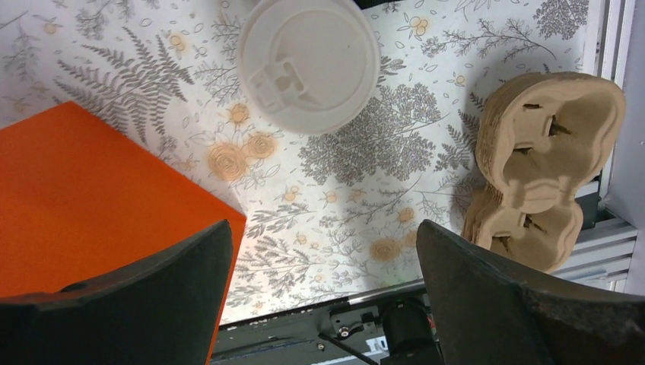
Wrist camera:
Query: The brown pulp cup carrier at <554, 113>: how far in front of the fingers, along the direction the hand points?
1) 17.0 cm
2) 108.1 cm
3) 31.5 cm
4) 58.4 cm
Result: 1
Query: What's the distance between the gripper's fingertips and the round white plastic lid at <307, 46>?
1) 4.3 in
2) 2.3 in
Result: 1
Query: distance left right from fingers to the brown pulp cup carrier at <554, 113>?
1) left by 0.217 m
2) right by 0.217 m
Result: 2
